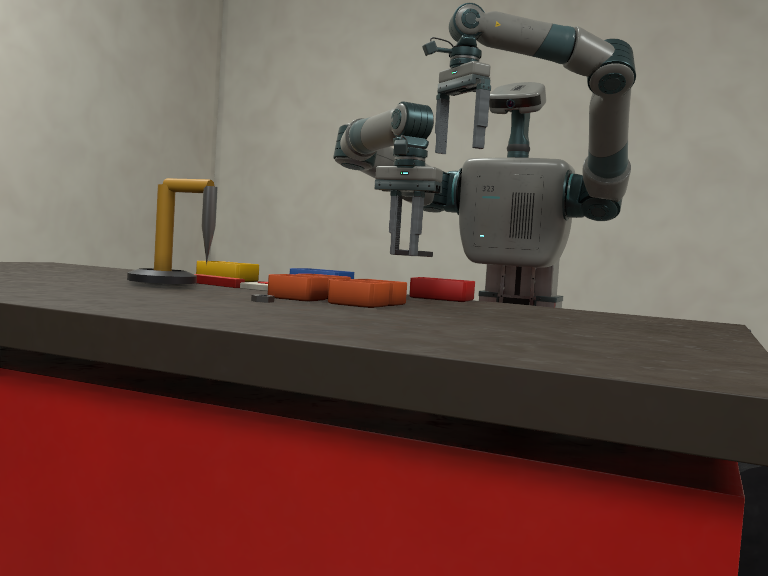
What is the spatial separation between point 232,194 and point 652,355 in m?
6.92

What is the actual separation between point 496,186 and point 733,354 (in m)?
1.15

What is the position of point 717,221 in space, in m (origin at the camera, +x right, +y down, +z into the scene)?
(2.596, -0.518, 5.700)

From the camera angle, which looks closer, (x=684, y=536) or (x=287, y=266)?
(x=684, y=536)

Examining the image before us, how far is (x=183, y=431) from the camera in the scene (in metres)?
0.93

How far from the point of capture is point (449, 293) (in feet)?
5.26

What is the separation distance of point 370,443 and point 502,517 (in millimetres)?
164

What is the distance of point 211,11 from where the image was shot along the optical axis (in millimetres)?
7285

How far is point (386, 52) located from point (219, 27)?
1876mm

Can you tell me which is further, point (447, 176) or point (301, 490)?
point (447, 176)

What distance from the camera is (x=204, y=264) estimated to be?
1.82 metres

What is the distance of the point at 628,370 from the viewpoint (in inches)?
29.08

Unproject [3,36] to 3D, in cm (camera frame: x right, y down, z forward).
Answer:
(-269.6, -178.2, 518.8)

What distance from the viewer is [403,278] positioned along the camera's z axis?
22.136 ft

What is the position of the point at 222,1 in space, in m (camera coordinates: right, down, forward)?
(-1.639, -2.908, 7.433)

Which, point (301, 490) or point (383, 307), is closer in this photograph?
point (301, 490)

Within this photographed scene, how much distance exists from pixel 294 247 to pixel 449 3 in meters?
2.67

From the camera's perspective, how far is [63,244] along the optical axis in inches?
229.37

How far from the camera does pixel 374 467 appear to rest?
823 mm

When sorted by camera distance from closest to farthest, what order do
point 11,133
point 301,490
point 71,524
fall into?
point 301,490, point 71,524, point 11,133

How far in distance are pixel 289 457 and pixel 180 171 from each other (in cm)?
658.8

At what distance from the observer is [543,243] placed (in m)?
1.98

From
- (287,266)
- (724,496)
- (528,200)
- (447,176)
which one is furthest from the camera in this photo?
(287,266)
